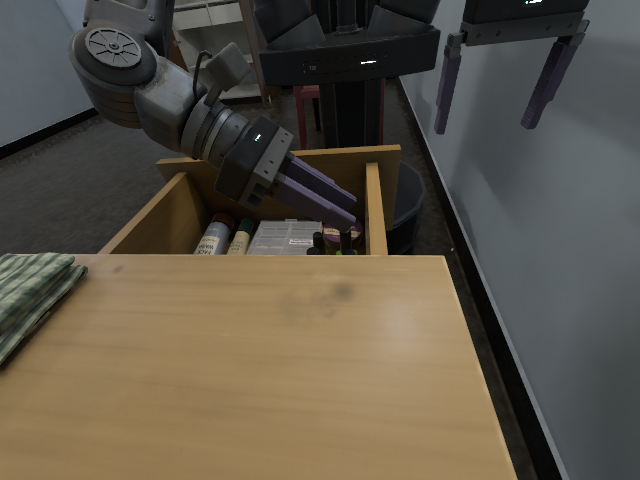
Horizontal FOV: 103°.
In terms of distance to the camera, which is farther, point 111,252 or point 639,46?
point 639,46

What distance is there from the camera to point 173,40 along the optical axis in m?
2.660

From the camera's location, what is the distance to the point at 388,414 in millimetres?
123

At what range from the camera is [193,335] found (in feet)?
0.540

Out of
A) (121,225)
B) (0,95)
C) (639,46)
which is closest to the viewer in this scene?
(639,46)

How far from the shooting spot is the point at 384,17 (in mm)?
597

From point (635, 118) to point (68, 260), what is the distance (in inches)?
28.61

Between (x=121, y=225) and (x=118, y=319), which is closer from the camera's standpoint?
(x=118, y=319)

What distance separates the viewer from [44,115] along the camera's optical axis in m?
2.942

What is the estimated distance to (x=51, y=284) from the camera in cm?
19.6

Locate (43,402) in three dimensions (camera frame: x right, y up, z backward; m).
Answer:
(-0.158, -0.093, -0.145)

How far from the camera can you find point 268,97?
2.854 meters

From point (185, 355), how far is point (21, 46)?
4.608 meters

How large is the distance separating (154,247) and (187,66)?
3.419 m

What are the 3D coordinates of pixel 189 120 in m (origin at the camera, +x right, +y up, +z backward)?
(-0.122, 0.111, -0.237)

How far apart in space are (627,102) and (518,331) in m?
0.525

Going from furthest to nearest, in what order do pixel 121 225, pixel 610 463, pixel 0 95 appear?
pixel 0 95 → pixel 121 225 → pixel 610 463

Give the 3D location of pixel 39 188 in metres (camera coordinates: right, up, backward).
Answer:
(-2.186, 0.401, -1.976)

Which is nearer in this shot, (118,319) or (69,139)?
(118,319)

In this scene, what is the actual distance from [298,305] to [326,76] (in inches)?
26.09

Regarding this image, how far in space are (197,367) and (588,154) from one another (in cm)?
67.7

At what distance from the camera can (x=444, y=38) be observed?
1.281 metres

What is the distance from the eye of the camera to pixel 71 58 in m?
0.208
